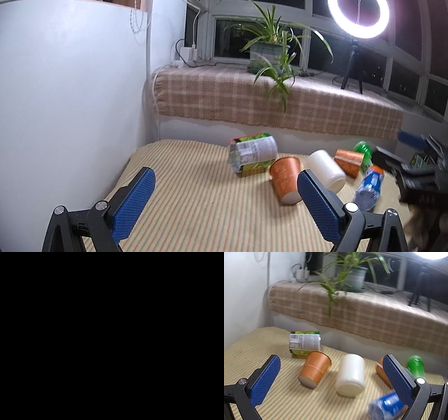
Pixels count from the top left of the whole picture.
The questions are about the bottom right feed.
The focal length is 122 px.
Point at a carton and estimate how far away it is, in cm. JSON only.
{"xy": [304, 344], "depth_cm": 35.6}
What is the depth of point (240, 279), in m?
0.394
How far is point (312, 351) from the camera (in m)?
0.323
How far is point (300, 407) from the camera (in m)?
0.216
